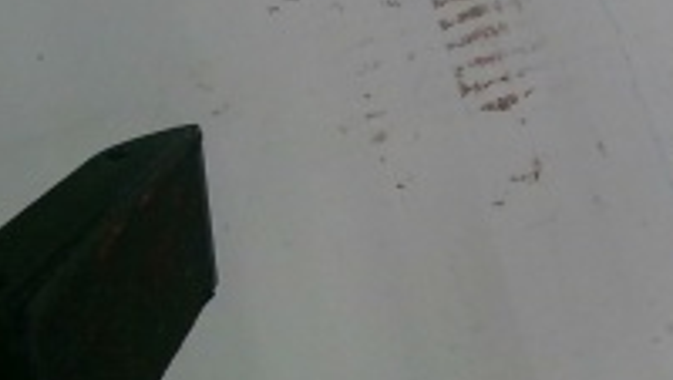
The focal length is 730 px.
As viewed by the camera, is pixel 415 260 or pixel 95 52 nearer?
pixel 415 260

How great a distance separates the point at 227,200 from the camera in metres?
0.313

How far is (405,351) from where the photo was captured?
29.4 cm

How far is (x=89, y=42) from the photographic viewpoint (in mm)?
335

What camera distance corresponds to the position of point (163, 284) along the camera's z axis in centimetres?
8.7

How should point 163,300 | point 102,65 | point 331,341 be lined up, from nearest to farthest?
point 163,300
point 331,341
point 102,65

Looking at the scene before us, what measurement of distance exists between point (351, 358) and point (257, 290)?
0.046 m

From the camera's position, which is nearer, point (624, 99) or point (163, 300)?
point (163, 300)

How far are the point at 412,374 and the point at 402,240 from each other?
0.172 ft

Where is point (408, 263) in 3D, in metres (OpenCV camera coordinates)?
(0.030, 0.030, 0.301)

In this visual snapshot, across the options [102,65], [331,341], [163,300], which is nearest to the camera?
[163,300]

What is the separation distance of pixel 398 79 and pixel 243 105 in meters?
0.067

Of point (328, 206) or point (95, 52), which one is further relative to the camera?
point (95, 52)

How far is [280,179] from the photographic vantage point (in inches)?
12.33

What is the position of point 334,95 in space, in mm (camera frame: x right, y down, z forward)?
(0, -41, 319)

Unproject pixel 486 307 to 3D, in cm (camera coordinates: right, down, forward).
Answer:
(6.0, 4.7, 29.4)

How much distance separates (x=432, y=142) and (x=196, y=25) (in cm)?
11.7

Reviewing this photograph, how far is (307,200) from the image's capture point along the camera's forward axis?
12.22 inches

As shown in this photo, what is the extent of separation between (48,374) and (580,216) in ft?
0.863

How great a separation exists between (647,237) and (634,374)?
56 millimetres

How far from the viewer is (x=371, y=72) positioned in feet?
1.052

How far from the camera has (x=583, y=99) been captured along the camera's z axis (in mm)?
310

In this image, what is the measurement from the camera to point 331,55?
32.4cm
